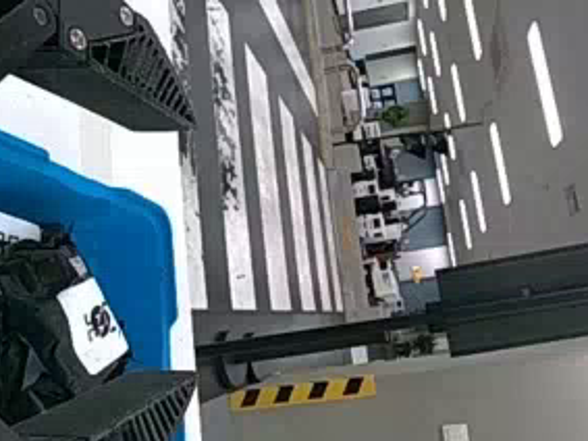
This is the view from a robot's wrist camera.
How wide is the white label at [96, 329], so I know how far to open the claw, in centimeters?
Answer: 4 cm
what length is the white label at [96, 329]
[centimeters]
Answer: 7 cm
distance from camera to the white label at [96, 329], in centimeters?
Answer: 34 cm
